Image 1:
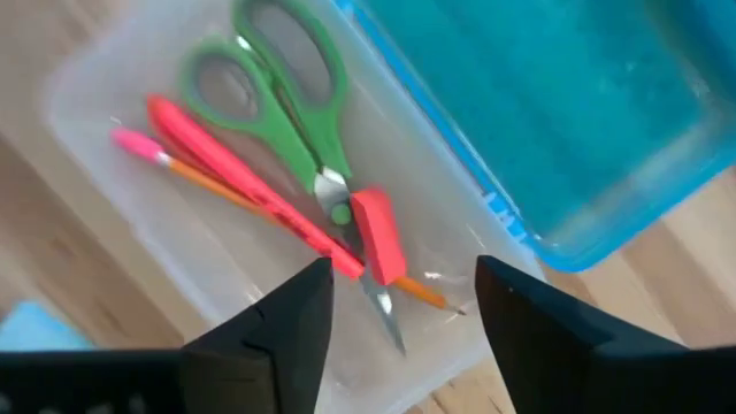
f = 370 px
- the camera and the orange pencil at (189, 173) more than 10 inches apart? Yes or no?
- No
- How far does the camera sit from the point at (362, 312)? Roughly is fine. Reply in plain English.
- The camera is 8 inches from the point at (362, 312).
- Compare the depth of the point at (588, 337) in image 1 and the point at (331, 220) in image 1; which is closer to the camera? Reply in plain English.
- That would be the point at (588, 337) in image 1.
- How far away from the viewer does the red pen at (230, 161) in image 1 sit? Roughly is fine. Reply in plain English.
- Depth: 7 inches.
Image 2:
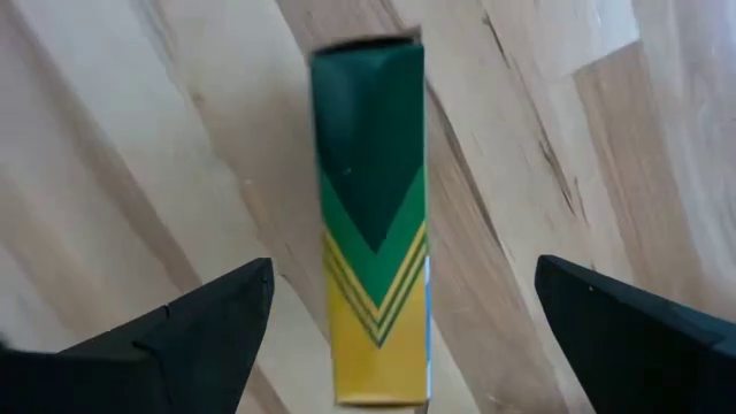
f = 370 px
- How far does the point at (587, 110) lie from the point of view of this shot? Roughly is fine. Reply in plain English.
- The camera is 7 inches from the point at (587, 110).
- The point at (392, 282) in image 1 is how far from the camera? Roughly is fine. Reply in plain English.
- The camera is 8 inches from the point at (392, 282) in image 1.
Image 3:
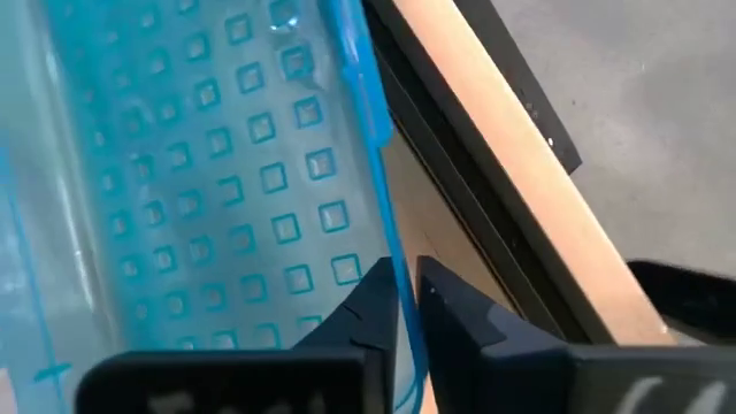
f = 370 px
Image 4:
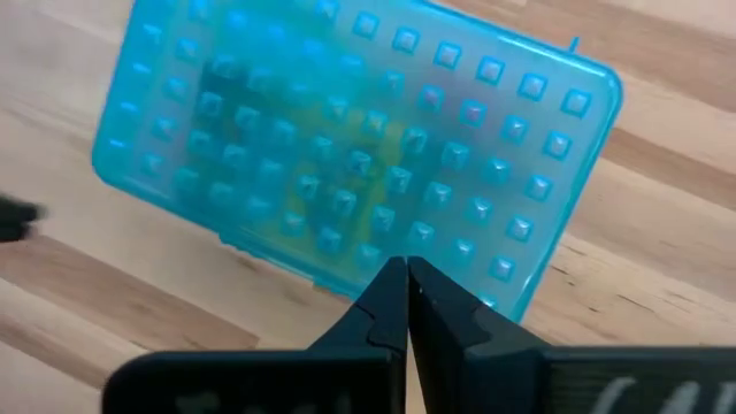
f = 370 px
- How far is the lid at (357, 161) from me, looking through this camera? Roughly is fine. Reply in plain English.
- Maybe 6 inches.
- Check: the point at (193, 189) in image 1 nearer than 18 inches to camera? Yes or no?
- Yes
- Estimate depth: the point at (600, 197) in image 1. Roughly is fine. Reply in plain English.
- Approximately 8 inches.
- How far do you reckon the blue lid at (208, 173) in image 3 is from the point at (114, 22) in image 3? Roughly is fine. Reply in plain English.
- I'd say 3 inches.
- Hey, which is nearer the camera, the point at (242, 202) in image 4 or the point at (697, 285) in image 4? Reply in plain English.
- The point at (242, 202) in image 4 is the nearer one.
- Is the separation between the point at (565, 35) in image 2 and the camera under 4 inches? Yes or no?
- No
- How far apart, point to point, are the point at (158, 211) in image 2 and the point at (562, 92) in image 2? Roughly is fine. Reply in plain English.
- Around 7 inches.
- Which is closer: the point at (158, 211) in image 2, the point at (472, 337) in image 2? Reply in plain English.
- The point at (158, 211) in image 2 is closest.
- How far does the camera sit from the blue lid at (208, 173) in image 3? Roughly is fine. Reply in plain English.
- 6 inches from the camera.
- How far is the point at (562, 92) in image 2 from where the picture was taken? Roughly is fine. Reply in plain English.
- Approximately 7 inches.
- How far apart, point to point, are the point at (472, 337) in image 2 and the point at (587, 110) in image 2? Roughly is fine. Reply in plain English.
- Somewhere around 5 inches.
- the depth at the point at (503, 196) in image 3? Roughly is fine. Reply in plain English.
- 6 inches, roughly.
